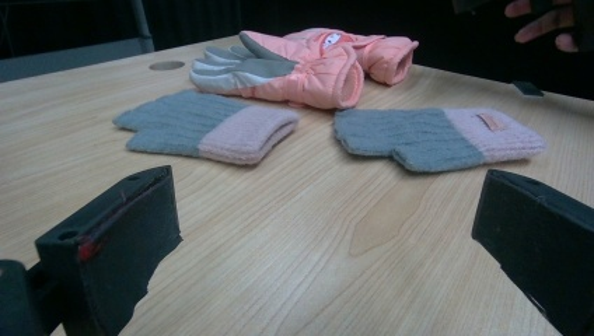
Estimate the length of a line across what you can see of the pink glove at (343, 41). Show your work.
Physical span ≈ 15.8 cm
Opposite edges: (308, 29), (410, 66)
Apparent span = √((410 - 308)² + (66 - 29)²) = 109 px
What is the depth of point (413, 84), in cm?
38.4
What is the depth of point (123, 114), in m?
0.283
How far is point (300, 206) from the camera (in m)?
0.196
